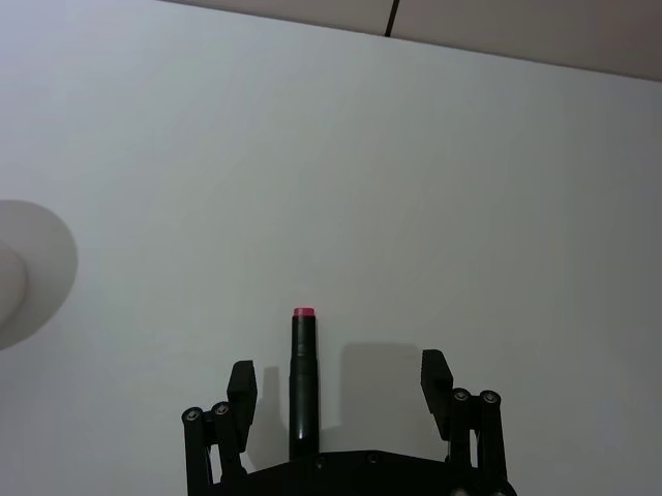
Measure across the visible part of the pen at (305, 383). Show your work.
Physical span ≈ 1.6 cm
Edges: (289, 383), (319, 383)
Apparent span = 319 − 289 = 30 px
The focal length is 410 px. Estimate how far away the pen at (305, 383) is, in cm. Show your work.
Depth = focal length × physical span / apparent span = 410 × 1.6 / 30 = 21.9 cm
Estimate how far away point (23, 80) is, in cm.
29.0
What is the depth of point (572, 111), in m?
0.333
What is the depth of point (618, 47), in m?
0.325
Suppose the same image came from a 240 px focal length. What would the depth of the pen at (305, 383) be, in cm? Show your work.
Depth = focal length × physical span / apparent span = 240 × 1.6 / 30 = 12.8 cm
